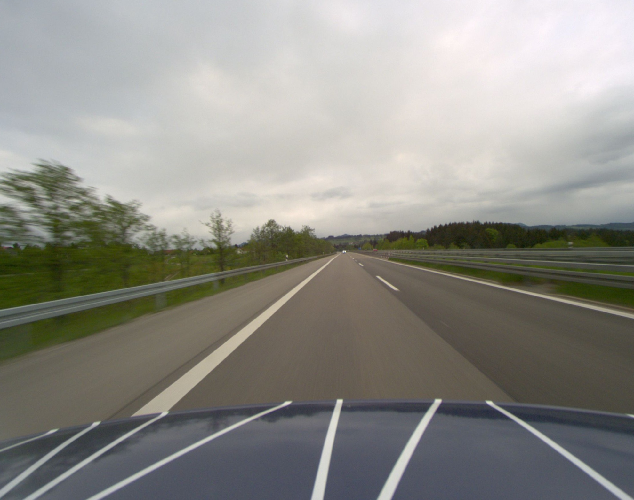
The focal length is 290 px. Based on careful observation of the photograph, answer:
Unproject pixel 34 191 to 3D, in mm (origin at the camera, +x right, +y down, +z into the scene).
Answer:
(-12559, -2581, 14216)

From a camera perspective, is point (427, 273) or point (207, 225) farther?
point (207, 225)

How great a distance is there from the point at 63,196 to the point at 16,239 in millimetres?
2996

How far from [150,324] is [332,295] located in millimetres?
5695

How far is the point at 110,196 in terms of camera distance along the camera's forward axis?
873 inches

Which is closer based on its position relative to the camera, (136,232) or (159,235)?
(136,232)

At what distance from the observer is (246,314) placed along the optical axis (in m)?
8.17

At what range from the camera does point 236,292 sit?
1311 centimetres

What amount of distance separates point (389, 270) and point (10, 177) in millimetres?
20953

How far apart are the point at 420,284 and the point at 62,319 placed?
1194cm

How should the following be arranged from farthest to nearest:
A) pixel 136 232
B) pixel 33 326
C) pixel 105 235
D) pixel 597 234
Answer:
pixel 597 234, pixel 136 232, pixel 105 235, pixel 33 326

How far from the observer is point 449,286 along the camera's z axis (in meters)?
12.1

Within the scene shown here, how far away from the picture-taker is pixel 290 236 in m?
68.2

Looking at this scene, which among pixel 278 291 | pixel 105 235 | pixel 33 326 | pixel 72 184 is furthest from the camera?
pixel 105 235

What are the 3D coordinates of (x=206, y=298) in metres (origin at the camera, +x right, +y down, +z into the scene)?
(-4.13, 1.84, 11.41)

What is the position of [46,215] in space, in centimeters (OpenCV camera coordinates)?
(-1287, -163, 1516)

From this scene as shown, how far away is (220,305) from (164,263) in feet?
59.8

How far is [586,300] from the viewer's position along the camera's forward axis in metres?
7.15

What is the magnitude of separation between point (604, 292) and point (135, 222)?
80.9 feet

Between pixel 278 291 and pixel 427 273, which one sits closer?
pixel 278 291

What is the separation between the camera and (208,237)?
106ft

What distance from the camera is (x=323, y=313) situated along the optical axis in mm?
7729

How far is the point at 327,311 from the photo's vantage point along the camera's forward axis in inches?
315
